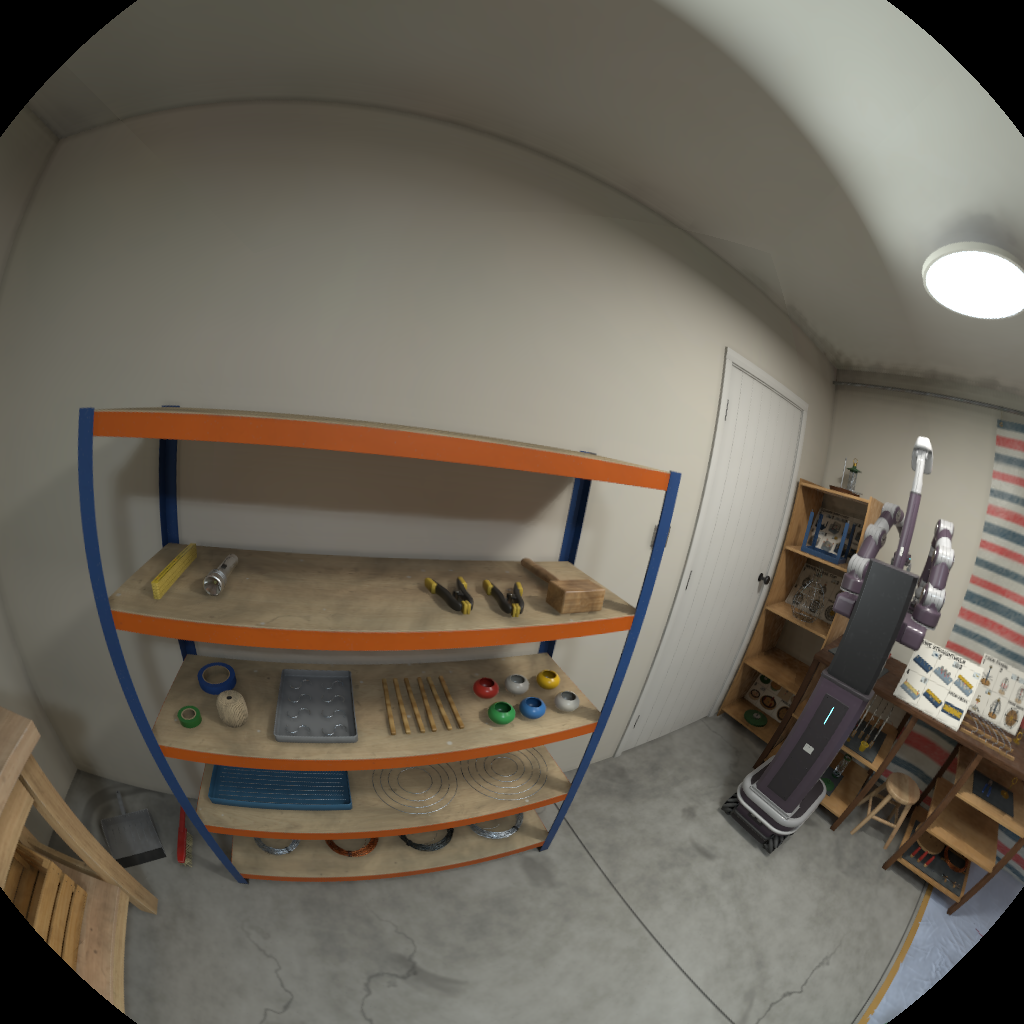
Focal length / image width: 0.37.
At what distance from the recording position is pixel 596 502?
3.971 ft

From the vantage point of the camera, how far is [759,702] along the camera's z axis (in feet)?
6.665

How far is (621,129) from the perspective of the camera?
64.2 centimetres

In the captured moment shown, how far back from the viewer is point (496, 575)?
995 millimetres

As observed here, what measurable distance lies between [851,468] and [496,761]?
242.1 centimetres

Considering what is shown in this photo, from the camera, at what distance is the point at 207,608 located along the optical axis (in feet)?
1.732

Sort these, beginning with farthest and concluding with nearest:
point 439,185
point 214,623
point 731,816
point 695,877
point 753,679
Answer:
point 753,679 > point 731,816 > point 695,877 > point 439,185 > point 214,623

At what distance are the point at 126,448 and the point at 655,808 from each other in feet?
7.876

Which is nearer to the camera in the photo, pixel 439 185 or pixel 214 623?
pixel 214 623

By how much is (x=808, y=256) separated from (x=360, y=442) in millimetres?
1642

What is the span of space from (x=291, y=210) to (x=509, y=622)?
1.133 meters

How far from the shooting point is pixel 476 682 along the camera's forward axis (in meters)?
0.996

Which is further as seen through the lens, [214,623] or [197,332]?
[197,332]

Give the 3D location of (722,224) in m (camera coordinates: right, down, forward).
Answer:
(0.761, -1.039, 0.957)

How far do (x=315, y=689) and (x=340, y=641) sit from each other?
1.366 feet

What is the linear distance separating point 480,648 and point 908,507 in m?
1.657

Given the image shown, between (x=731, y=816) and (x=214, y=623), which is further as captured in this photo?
(x=731, y=816)

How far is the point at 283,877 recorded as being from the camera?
2.211 ft

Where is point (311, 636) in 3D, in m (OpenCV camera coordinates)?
(-0.347, 0.215, 0.575)

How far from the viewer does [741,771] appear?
153.7 cm

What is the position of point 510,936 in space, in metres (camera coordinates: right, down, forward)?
(-0.005, 1.420, 0.705)

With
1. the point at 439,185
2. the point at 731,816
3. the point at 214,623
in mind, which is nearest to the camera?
the point at 214,623

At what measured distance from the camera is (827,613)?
67.51 inches
